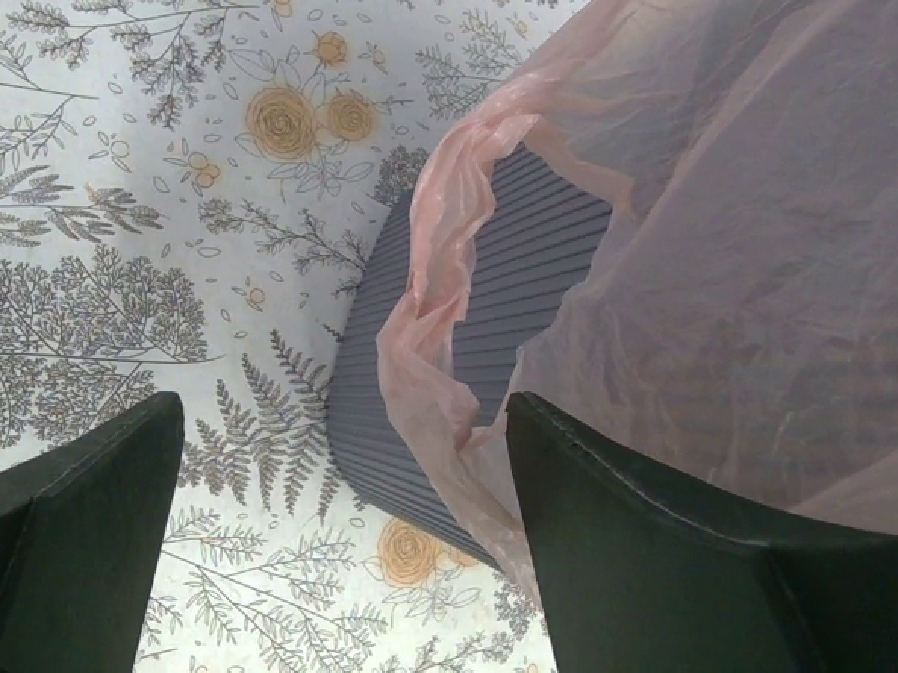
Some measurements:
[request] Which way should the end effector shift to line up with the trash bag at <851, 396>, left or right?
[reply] right
